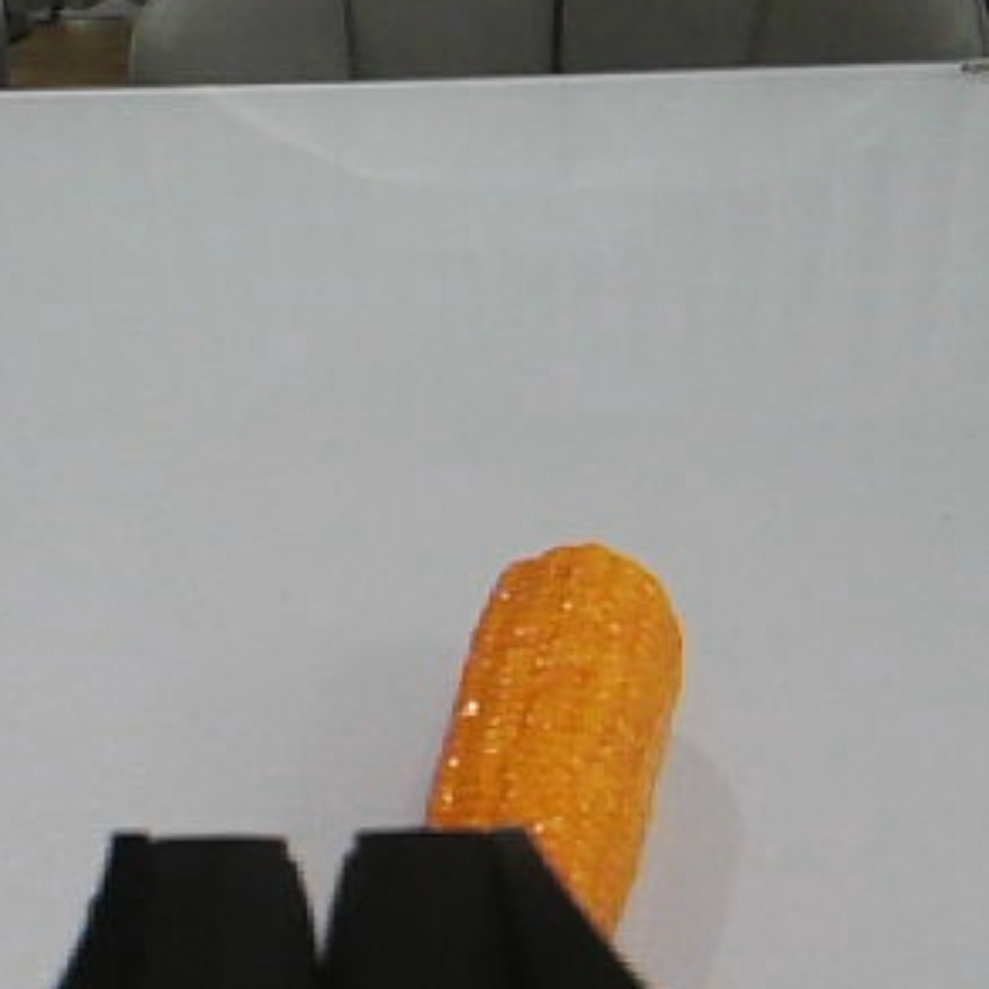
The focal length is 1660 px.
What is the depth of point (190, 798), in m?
0.384
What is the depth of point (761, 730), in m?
0.393
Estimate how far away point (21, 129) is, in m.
0.811
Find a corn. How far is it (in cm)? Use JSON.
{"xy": [572, 666], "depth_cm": 34.6}
